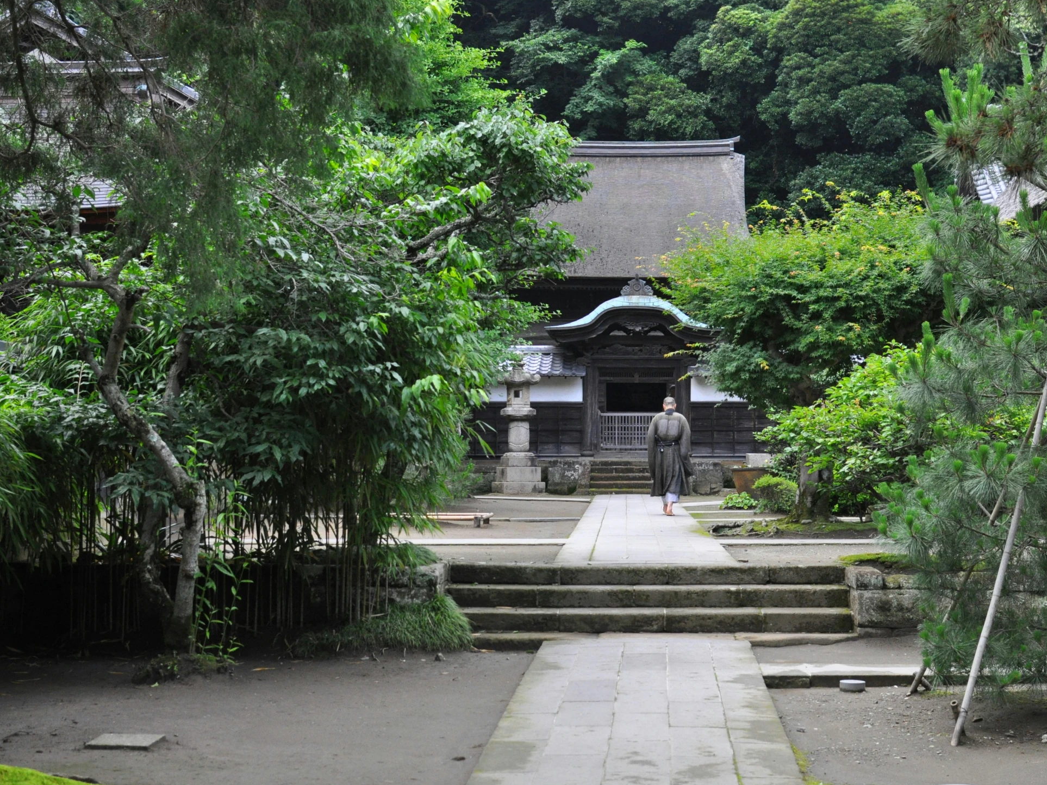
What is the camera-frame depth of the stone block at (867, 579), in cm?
747.7
